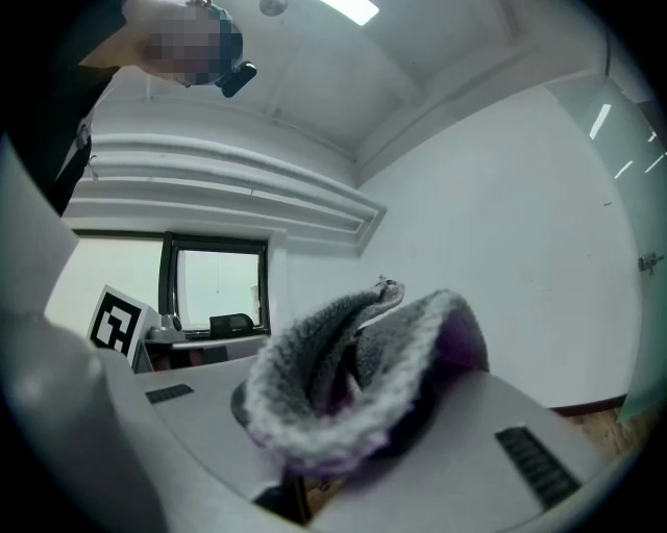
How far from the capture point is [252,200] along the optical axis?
1.129 metres

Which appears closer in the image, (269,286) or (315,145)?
(269,286)

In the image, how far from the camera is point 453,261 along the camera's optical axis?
103.0 centimetres

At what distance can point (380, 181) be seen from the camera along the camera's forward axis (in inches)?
61.66

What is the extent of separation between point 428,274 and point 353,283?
816 mm

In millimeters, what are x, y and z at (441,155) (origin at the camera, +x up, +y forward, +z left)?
(942, 1031, -877)

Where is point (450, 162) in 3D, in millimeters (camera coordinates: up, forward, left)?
(838, 976, -912)

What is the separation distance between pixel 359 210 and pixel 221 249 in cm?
133.6

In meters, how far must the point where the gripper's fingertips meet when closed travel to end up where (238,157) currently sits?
1.075

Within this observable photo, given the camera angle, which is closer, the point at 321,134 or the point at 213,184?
the point at 213,184

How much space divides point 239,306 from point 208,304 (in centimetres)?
25.7

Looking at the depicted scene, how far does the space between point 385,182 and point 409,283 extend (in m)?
1.073

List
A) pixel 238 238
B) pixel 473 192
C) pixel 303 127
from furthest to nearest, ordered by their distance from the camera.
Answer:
1. pixel 303 127
2. pixel 238 238
3. pixel 473 192

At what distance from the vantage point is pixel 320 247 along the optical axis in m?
1.558

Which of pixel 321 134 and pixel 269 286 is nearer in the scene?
pixel 269 286

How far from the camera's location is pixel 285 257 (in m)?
1.286

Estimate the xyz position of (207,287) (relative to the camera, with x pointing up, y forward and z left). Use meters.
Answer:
(-0.182, 1.084, 1.086)

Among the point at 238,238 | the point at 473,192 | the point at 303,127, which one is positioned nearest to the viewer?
the point at 473,192

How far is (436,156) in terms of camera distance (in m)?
1.067

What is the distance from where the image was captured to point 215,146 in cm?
60.0

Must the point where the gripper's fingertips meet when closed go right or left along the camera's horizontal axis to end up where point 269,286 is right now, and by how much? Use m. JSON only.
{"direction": "left", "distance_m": 0.562}

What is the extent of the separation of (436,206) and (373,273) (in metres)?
0.888

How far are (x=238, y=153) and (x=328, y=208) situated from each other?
35.17 inches

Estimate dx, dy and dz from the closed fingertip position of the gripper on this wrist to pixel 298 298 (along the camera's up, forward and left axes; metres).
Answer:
(-0.229, 1.223, 0.338)

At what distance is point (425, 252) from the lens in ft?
3.972

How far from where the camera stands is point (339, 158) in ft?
6.176

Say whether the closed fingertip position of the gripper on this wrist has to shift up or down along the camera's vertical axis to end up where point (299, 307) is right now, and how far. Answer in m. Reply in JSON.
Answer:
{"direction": "down", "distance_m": 0.311}
